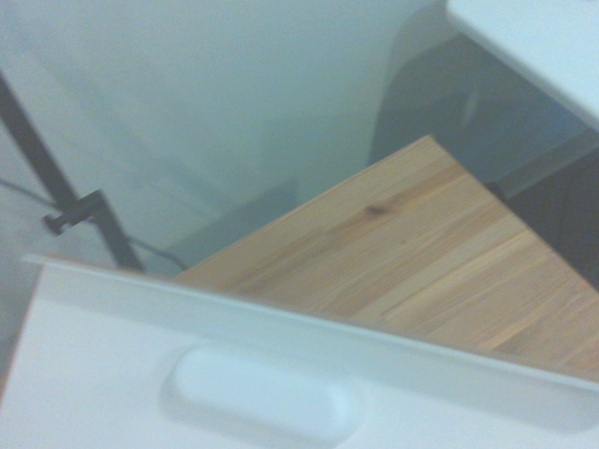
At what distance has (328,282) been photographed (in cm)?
64.2

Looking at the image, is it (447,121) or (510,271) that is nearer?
(510,271)

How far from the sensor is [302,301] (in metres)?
0.632

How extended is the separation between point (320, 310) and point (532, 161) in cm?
111.7

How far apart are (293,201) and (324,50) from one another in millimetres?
334

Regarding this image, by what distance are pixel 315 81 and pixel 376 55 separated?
123 mm

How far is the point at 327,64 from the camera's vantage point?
990mm

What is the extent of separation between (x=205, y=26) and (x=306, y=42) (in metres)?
0.178

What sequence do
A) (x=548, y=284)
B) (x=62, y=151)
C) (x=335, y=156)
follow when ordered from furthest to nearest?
(x=335, y=156), (x=62, y=151), (x=548, y=284)

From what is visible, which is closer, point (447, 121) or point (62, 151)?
point (62, 151)

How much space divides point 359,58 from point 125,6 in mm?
415

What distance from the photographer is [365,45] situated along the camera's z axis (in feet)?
3.293

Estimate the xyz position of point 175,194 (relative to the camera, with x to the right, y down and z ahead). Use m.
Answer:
(-0.213, -0.051, 1.015)

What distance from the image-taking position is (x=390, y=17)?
3.248 feet

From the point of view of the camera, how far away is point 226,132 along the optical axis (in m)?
0.977

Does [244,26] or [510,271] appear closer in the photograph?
[510,271]

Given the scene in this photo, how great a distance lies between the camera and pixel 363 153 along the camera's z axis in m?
1.201

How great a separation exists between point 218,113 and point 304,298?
42.5cm

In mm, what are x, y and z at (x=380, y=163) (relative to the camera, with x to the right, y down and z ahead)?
(101, -76, 734)

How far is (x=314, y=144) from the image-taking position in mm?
1107

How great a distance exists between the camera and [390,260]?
64.4 centimetres

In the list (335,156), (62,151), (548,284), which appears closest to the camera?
(548,284)

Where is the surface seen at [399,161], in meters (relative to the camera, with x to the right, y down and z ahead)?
(0.124, -0.078, 0.731)
